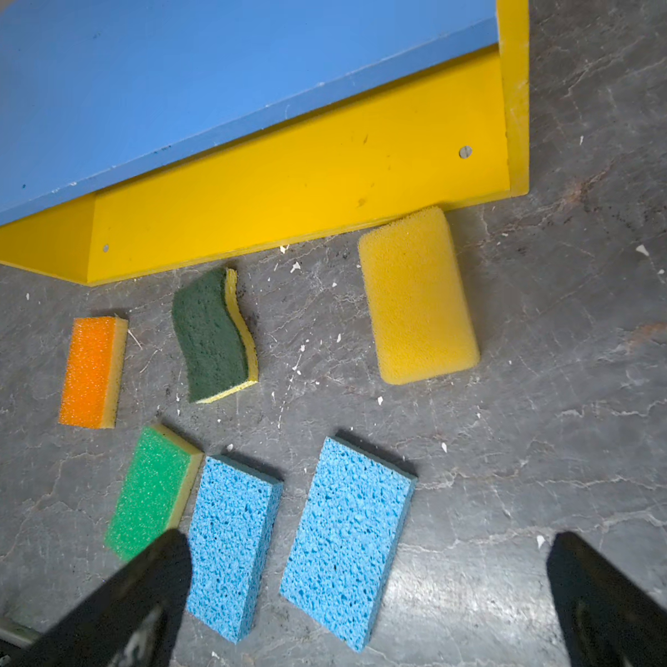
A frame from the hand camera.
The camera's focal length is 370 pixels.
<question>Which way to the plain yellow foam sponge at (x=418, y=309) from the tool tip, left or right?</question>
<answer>right</answer>
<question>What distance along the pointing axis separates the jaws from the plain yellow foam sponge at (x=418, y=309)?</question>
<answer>18.5 centimeters</answer>
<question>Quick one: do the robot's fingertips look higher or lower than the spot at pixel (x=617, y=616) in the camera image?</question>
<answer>higher</answer>
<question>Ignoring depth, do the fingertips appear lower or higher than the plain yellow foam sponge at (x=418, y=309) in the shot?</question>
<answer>lower</answer>
